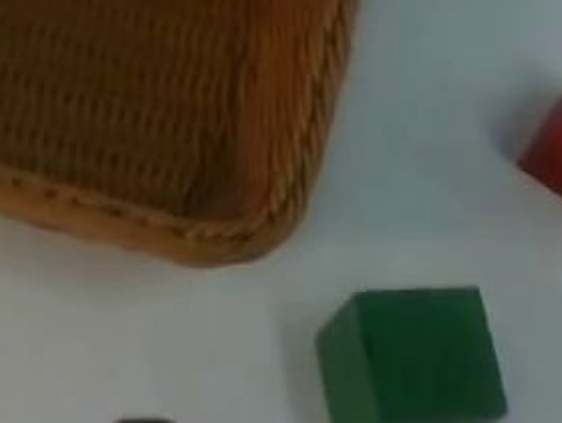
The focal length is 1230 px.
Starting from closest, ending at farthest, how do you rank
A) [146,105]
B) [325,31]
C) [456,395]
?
[456,395], [325,31], [146,105]

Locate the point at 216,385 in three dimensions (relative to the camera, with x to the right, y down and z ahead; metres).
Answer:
(-0.024, 0.065, 0.460)

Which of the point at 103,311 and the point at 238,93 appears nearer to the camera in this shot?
the point at 103,311

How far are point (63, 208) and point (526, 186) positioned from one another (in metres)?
0.222

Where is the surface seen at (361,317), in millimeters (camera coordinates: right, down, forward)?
(28, 37, 435)

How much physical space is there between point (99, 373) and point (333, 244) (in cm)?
11.0

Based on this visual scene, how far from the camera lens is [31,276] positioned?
1.500 feet

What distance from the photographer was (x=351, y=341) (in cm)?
44.2

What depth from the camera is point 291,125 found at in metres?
0.442

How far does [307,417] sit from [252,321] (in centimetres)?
4.2

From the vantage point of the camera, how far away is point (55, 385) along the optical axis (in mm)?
443

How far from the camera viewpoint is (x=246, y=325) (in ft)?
1.553

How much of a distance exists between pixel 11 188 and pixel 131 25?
128 mm

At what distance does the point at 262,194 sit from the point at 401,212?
4.04 inches

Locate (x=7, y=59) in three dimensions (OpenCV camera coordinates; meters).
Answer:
(-0.108, -0.060, 0.482)

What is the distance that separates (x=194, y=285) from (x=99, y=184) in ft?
0.174

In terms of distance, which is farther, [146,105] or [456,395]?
[146,105]

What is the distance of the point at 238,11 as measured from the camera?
0.523 meters

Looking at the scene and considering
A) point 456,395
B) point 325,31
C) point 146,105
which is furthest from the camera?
point 146,105

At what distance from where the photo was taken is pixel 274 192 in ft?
1.390

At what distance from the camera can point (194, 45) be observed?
0.509 metres

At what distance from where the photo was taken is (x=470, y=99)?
549 millimetres
